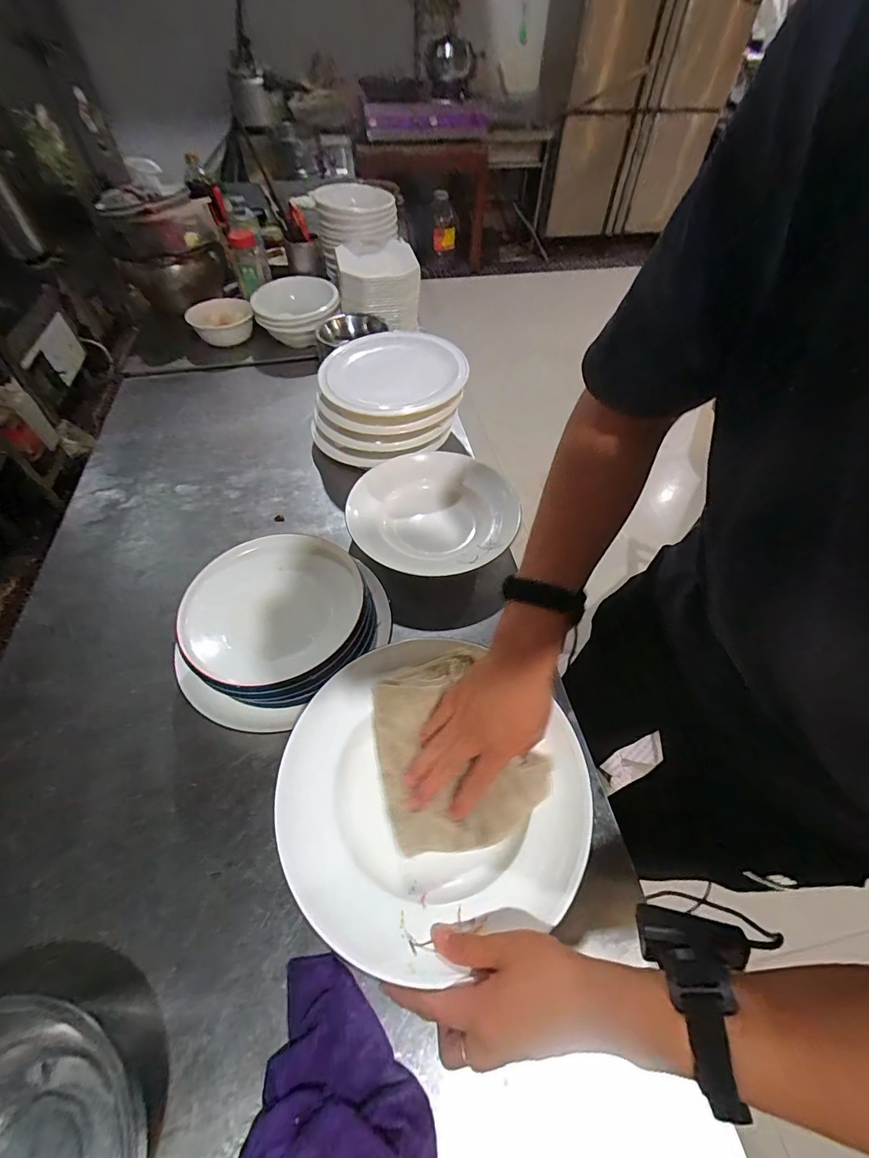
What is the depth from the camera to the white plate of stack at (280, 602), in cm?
57.7
